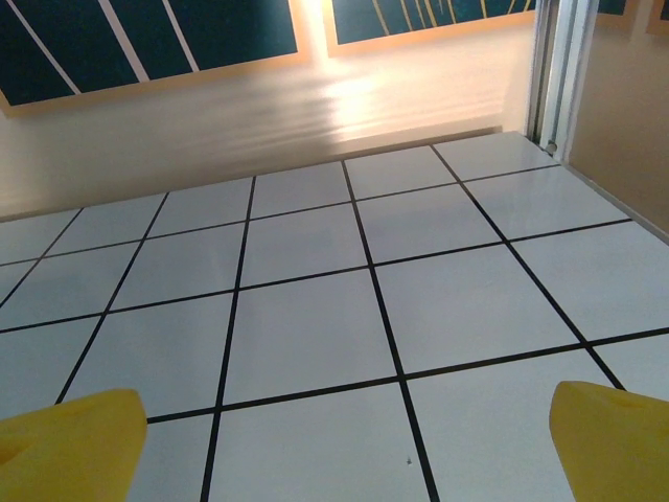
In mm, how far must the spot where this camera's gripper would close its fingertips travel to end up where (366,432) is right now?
119

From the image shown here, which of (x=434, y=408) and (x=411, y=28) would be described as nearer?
(x=434, y=408)

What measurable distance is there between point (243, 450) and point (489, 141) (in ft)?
1.300

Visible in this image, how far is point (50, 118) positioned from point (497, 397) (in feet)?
1.648

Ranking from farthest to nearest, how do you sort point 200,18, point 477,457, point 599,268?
point 200,18 > point 599,268 > point 477,457

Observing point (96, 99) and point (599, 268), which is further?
point (96, 99)

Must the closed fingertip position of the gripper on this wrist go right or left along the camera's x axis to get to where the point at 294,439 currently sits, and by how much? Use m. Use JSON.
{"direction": "left", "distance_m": 0.022}

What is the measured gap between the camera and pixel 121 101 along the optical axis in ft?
1.439

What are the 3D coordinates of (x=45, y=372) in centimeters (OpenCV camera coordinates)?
(-18.6, 7.6, 26.3)

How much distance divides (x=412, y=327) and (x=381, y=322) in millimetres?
20

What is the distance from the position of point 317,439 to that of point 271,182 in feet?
1.001

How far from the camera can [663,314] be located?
230 millimetres

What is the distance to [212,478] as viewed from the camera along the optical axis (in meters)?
0.192

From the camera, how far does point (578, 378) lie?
0.206 m

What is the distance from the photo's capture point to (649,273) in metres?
0.257

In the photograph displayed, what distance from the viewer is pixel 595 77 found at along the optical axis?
421mm

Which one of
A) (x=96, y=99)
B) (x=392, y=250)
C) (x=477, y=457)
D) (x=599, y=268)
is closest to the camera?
(x=477, y=457)

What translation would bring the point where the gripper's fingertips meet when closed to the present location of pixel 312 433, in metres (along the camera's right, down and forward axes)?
(-0.013, 0.054, 0.110)

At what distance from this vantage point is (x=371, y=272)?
11.74 inches

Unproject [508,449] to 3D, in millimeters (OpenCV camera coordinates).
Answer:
(78, 87, 183)

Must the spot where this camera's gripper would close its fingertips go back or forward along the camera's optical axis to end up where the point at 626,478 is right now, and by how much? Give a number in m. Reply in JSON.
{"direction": "back", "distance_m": 0.024}

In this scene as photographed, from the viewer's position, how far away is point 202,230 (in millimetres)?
384

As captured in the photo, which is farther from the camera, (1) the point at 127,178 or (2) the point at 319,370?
(1) the point at 127,178

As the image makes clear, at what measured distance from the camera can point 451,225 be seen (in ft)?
1.088

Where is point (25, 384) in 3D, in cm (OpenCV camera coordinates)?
(-19.5, 8.1, 25.8)

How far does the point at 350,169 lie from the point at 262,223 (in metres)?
0.122

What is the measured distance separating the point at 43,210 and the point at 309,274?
0.386m
